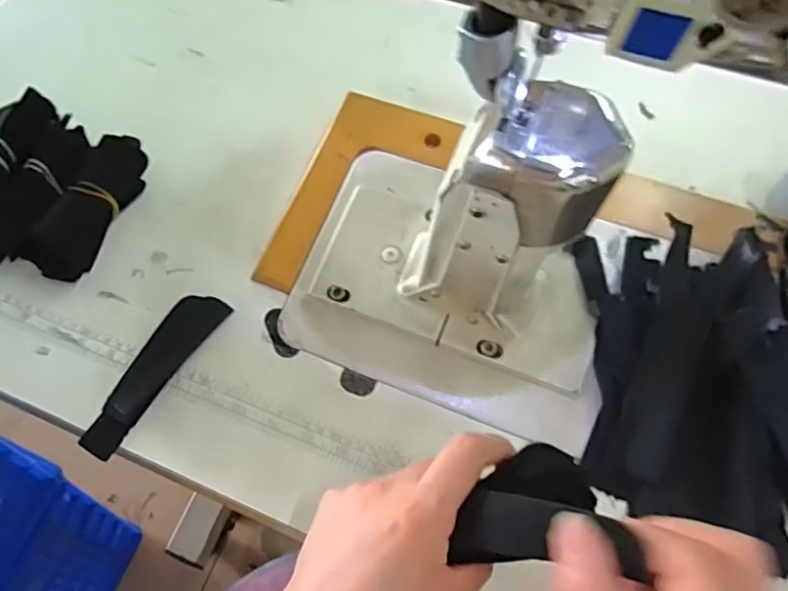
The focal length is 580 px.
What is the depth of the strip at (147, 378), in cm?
41.5
